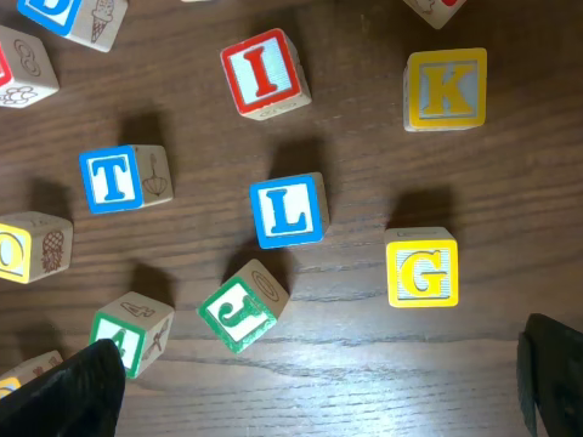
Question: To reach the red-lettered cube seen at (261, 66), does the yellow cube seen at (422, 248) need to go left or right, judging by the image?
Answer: Left

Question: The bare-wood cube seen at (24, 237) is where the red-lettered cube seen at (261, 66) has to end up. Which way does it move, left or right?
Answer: Left

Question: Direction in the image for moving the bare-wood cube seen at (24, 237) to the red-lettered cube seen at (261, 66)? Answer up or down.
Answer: Up

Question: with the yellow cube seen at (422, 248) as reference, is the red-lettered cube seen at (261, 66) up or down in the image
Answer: Up

